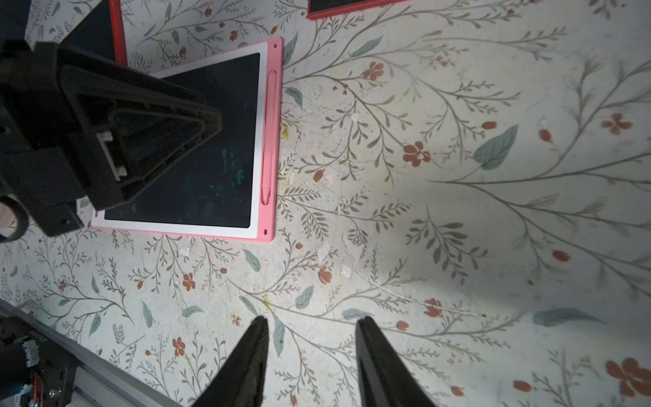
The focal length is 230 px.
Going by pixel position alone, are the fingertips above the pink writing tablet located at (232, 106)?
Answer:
No.
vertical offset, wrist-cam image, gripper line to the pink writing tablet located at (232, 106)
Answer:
Up: 6.3 cm.
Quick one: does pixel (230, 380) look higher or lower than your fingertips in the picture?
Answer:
Lower.
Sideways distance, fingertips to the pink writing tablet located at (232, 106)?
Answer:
Left: 8.9 cm.
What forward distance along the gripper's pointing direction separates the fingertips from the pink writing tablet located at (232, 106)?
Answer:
Around 19.1 cm.
